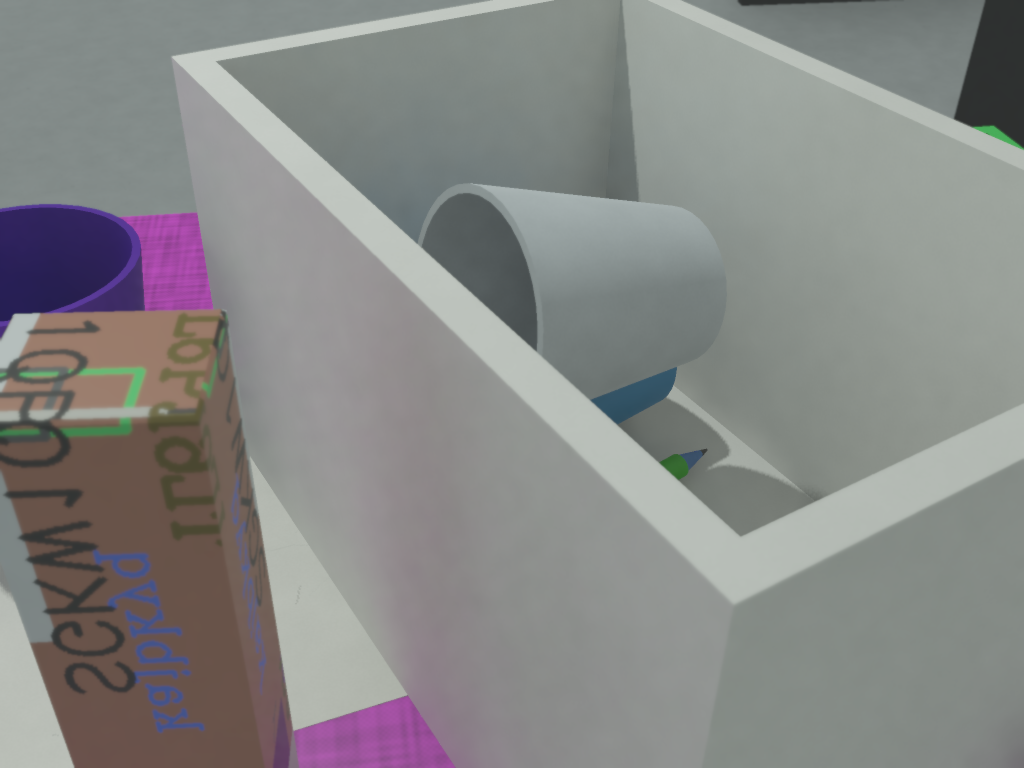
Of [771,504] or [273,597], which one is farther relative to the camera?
[771,504]

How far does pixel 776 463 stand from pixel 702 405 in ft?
0.160

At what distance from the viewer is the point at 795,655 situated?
0.696ft

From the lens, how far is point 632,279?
0.354m

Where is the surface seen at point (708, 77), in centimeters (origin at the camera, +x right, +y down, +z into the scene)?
(7.7, -12.0, 43.6)

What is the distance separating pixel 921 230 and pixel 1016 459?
16.6 cm

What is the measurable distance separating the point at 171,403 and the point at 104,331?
0.029 meters

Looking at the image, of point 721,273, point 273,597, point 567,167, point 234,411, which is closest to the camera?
point 234,411

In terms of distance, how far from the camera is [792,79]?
39.8 cm

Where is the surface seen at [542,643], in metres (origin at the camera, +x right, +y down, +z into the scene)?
(0.007, 0.062, 0.265)

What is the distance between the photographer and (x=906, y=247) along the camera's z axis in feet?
1.235

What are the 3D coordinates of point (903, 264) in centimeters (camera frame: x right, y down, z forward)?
(13.4, -4.1, 38.0)

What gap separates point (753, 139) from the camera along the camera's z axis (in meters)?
0.425

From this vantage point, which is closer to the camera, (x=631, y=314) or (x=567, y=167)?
(x=631, y=314)

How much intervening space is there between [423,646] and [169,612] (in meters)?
0.136

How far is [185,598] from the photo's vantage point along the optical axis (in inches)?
8.72

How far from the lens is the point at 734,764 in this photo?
22.3 cm

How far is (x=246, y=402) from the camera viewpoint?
455 millimetres

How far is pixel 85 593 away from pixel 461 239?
0.206 meters

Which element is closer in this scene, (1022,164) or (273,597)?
(1022,164)

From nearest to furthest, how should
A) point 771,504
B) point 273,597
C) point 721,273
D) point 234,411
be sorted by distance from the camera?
point 234,411, point 721,273, point 273,597, point 771,504

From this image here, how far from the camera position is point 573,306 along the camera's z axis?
337 mm

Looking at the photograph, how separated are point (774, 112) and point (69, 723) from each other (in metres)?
0.310
